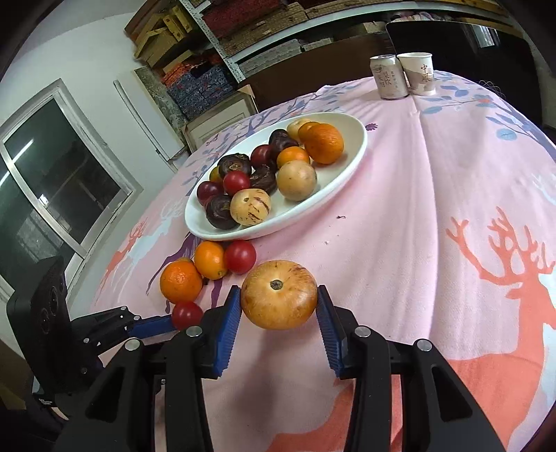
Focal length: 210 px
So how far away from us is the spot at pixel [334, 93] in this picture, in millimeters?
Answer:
450 millimeters
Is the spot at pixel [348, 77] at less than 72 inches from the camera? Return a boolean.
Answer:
true
